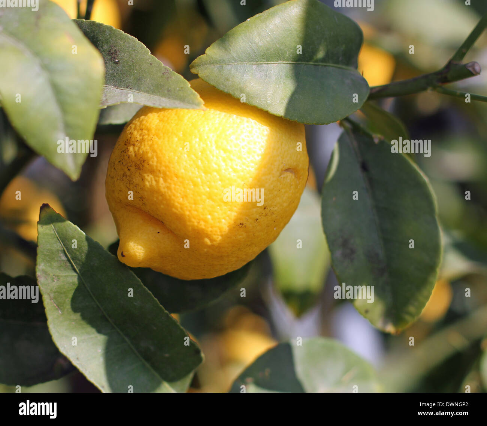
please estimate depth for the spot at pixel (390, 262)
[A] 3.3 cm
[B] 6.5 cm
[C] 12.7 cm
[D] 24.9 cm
D
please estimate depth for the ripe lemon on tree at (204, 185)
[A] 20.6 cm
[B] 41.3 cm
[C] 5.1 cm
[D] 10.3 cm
A
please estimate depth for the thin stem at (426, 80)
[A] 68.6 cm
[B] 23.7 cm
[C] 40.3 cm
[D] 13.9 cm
B
